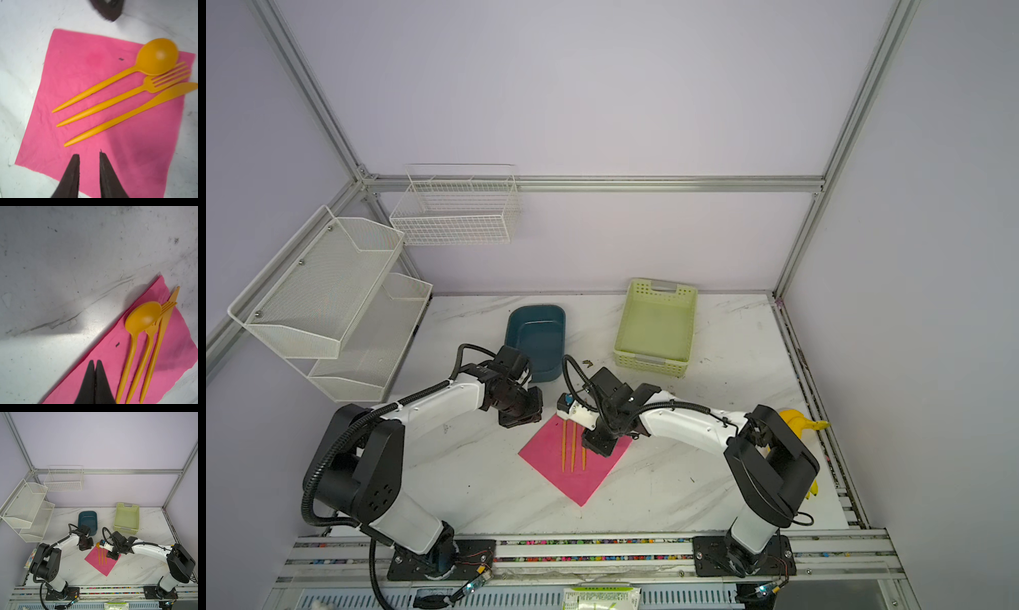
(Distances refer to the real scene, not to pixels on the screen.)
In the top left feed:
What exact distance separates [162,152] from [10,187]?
22.5 cm

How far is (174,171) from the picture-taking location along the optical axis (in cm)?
15.1

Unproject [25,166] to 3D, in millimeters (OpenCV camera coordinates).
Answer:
(-113, 96, 161)

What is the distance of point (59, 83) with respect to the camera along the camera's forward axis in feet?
0.530

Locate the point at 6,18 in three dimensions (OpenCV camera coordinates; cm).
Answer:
(-16.3, -13.2, 17.5)

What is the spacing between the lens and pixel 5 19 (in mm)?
175

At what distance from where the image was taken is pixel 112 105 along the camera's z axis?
0.505 feet

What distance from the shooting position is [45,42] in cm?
16.9

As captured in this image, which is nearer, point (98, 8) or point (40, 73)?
point (98, 8)

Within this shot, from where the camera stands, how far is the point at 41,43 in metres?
0.169

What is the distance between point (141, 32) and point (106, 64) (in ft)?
0.209

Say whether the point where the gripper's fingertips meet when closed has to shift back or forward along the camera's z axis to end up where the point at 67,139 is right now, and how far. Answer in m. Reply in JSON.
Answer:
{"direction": "forward", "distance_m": 0.062}

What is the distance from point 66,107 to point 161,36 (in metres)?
0.162

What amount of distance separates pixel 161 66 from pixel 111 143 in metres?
0.111

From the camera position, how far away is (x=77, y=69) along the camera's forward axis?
0.161m

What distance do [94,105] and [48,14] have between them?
15.8 centimetres

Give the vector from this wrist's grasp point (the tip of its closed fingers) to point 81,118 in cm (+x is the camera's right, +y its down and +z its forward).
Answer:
(-1.4, -2.2, 6.3)

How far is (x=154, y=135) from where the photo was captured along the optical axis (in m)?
0.151

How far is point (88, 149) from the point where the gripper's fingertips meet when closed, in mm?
62

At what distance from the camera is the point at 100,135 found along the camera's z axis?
155 mm

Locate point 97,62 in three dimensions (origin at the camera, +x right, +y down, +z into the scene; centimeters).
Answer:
(-0.4, -5.0, 15.9)

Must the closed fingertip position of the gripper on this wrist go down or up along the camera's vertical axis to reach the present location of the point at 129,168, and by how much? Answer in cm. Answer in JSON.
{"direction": "down", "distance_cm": 3.6}

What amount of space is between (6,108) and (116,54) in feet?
0.624

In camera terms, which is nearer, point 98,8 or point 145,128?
point 98,8

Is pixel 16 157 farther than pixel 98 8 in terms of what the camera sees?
Yes
